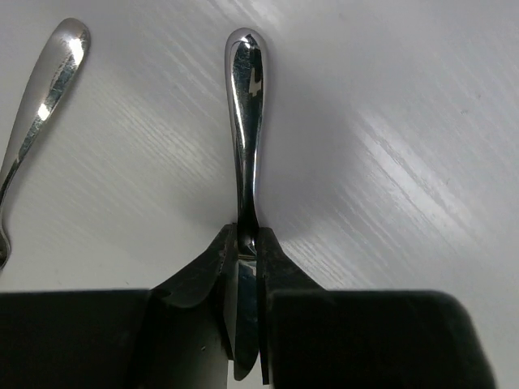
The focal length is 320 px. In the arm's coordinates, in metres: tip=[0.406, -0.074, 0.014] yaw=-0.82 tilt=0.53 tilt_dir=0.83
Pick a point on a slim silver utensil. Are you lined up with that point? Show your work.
Slim silver utensil: pixel (63, 53)
Spot straight below the gripper: (249, 233)
Gap right in the image ≈ -0.067 m
Gap up in the image ≈ 0.078 m
Image right, in the arm's axes = (cos(yaw), sin(yaw)) = (cos(-0.82), sin(-0.82)) = (0.682, -0.731)
Image up, in the arm's axes = (-sin(yaw), cos(yaw)) = (0.731, 0.682)
Move = gap right * image right + gap up * image up = -0.067 * (0.682, -0.731) + 0.078 * (0.731, 0.682) = (0.011, 0.102) m
Goal = tip + move = (0.406, -0.074) + (0.011, 0.102) = (0.417, 0.028) m
Distance to move = sqrt(0.011^2 + 0.102^2) = 0.103 m
Lined up (within 0.02 m)? 0.103 >= 0.02, so no
